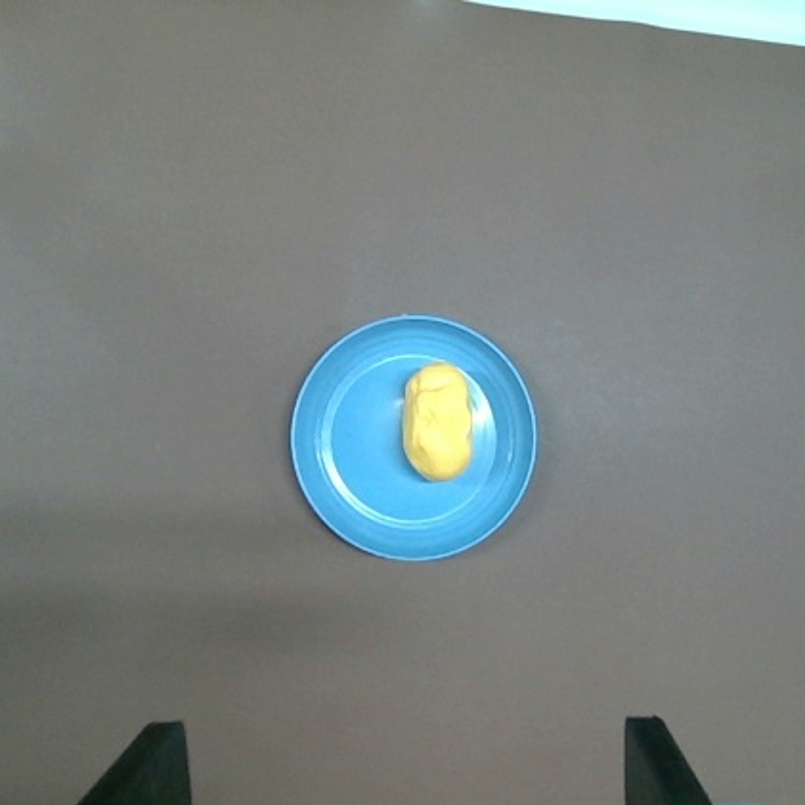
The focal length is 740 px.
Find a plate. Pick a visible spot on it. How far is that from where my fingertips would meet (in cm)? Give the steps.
Where the fingertips would meet: at (407, 731), depth ≈ 16.4 cm
Plate: at (360, 482), depth ≈ 60.8 cm
Ahead = object depth − fingertip depth = 60.8 − 16.4 = 44.4 cm
Right of the fingertips ≈ -6.7 cm
Down from the fingertips ≈ -4.3 cm
Total distance = √(ahead² + right² + down²) = √(44.4² + (-6.7)² + (-4.3)²) = 45.1 cm
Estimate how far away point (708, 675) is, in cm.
64.5
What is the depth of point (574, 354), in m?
0.629
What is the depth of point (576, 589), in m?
0.634
